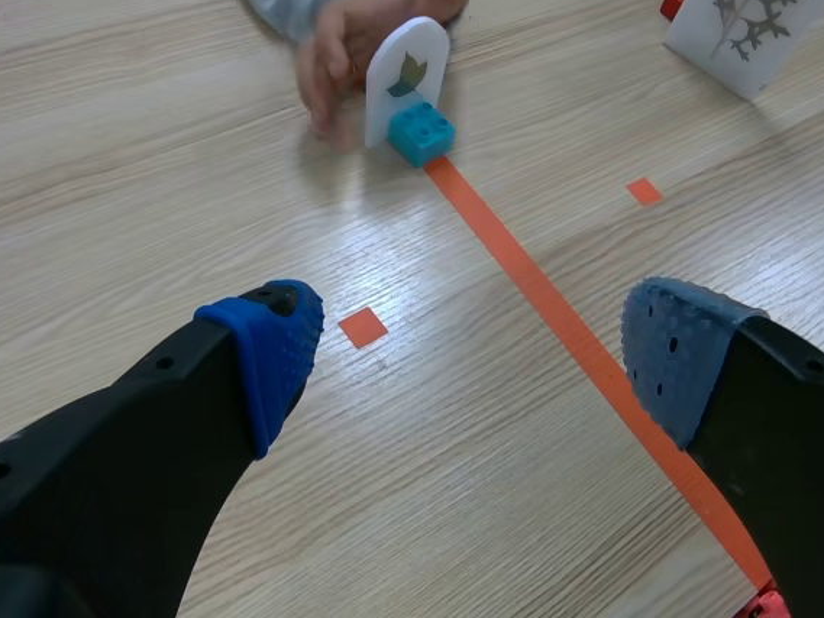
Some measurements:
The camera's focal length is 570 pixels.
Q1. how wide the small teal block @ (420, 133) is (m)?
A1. That'd be about 0.038 m.

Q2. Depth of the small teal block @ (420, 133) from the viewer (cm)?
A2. Somewhere near 36.2 cm.

